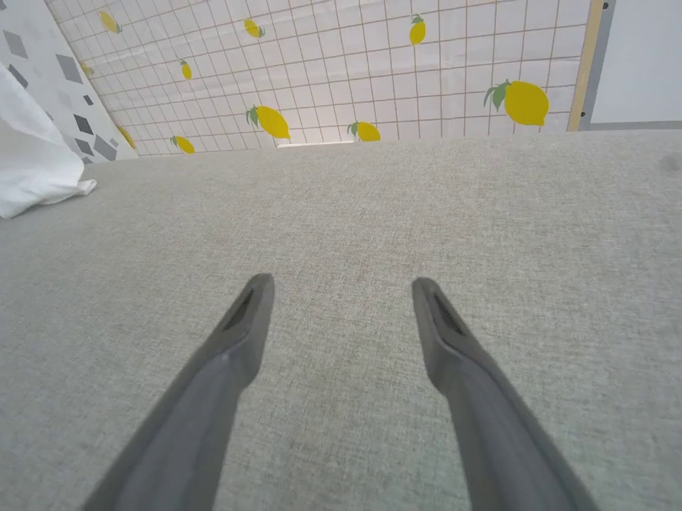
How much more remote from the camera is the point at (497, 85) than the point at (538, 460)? 0.630 m
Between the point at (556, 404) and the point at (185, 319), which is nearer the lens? the point at (556, 404)
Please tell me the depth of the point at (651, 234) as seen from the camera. 0.165 m
